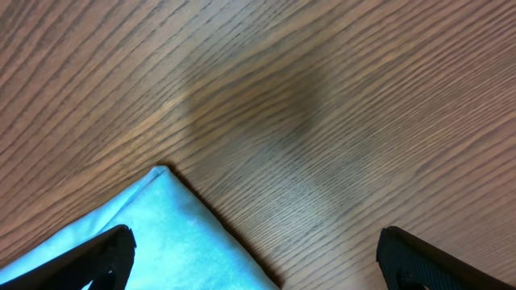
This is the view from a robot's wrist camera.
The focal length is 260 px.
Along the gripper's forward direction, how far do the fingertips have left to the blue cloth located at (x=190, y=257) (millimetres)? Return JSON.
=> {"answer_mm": 99}
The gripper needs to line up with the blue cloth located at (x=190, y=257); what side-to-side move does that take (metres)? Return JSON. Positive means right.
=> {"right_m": -0.059}
